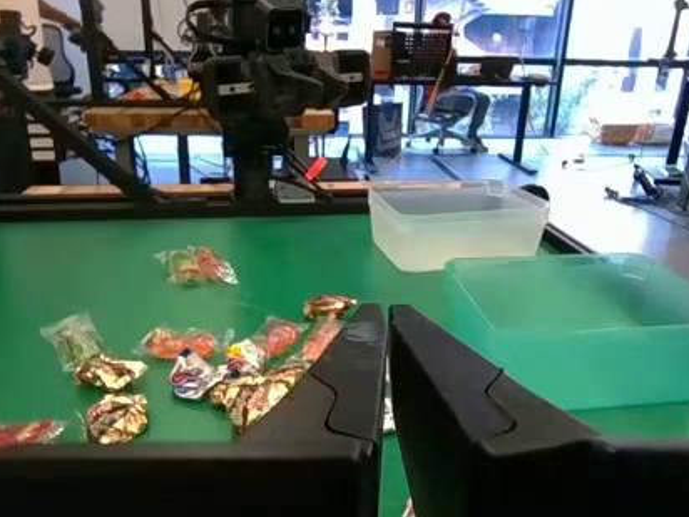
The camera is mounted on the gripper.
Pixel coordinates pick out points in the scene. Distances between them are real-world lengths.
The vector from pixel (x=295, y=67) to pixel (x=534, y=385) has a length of 39.6 centimeters.
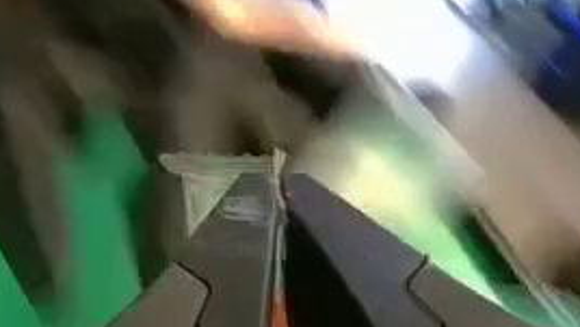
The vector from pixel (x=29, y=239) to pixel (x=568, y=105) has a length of 341.5 centimeters.
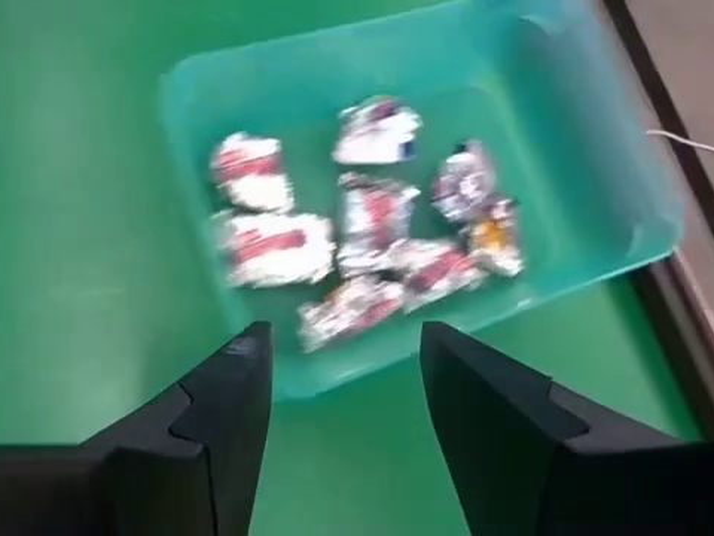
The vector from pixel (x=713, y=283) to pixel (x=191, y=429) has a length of 29.8 centimeters.
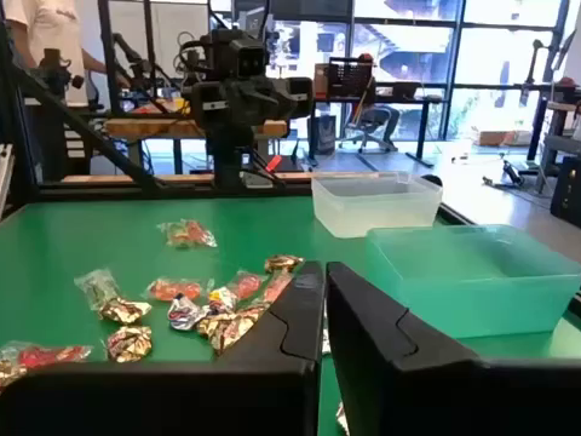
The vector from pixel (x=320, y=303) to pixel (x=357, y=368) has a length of 1.4 centimeters.
